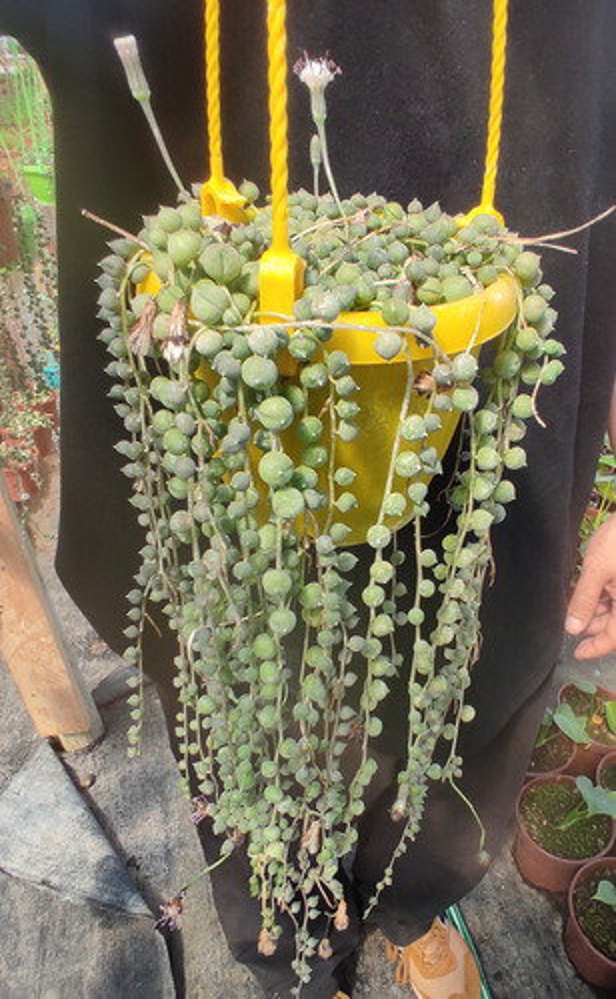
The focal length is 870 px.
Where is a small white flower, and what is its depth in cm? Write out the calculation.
Location: (133, 66)
Opposite edges: (125, 36), (143, 100)
Apparent size = sqrt((143 - 125)^2 + (100 - 36)^2) = 66 px
Real size ≈ 2.8 cm
Distance from the camera = focal length * real size / apparent size = 870 * 2.8 / 66 = 36.9 cm
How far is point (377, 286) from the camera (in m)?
0.384
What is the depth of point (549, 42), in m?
0.558
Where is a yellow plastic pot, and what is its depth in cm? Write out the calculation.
Location: (389, 392)
Opposite edges: (265, 516), (505, 276)
Apparent size = sqrt((505 - 265)^2 + (516 - 276)^2) = 339 px
Real size ≈ 15.2 cm
Distance from the camera = focal length * real size / apparent size = 870 * 15.2 / 339 = 39.0 cm
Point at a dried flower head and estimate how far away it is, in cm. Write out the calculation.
Location: (317, 86)
Opposite edges: (307, 52), (325, 156)
Apparent size = sqrt((325 - 307)^2 + (156 - 52)^2) = 106 px
Real size ≈ 4.6 cm
Distance from the camera = focal length * real size / apparent size = 870 * 4.6 / 106 = 37.8 cm
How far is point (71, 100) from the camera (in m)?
0.555
